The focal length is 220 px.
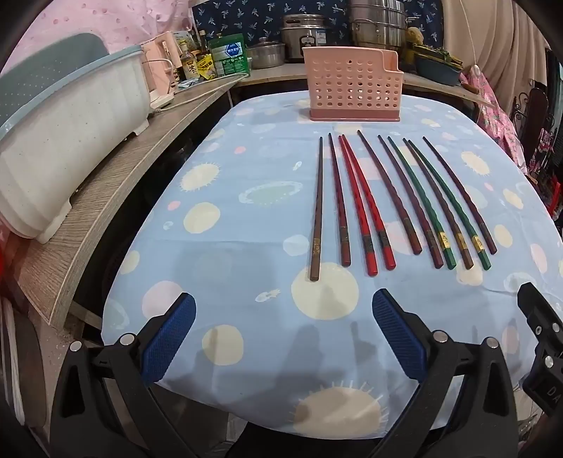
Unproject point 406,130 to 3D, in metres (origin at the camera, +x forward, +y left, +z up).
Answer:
(0.319, -0.227, 0.178)

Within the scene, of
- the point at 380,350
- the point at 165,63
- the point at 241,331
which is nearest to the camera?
the point at 380,350

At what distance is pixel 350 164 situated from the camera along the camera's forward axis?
264 mm

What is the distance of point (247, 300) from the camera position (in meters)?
0.171

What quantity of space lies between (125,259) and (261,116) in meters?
0.381

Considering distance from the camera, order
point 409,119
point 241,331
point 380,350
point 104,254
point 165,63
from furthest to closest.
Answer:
point 165,63, point 104,254, point 409,119, point 241,331, point 380,350

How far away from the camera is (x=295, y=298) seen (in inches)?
6.59

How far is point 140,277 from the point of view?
198mm

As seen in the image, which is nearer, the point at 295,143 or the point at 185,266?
the point at 185,266

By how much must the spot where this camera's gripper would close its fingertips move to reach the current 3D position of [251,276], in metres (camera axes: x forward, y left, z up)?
(0.055, 0.027, -0.007)

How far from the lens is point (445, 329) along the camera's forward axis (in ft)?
0.404

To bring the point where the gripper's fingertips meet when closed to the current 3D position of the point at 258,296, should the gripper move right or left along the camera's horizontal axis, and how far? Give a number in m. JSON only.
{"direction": "left", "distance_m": 0.020}

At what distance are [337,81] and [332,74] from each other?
17mm

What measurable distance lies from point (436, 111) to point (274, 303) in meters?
0.594

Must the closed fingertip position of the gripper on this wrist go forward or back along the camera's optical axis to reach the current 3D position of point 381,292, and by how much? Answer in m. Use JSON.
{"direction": "back", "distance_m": 0.025}

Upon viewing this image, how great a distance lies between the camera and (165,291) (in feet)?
0.604

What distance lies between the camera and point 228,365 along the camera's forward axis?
5.35 inches

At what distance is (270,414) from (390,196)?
0.240 metres

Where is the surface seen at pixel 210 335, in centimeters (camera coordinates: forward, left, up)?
(15.3, 5.8, -8.6)

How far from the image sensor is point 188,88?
1.915 ft

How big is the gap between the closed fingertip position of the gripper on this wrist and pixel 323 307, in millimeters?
51

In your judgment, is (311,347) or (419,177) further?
(419,177)

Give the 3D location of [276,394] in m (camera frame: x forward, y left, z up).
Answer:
(0.119, 0.004, -0.116)

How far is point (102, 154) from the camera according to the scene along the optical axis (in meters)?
0.256

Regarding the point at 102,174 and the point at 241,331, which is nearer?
the point at 241,331

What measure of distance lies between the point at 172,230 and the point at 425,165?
0.350 m

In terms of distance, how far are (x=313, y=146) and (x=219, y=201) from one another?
16.3 cm
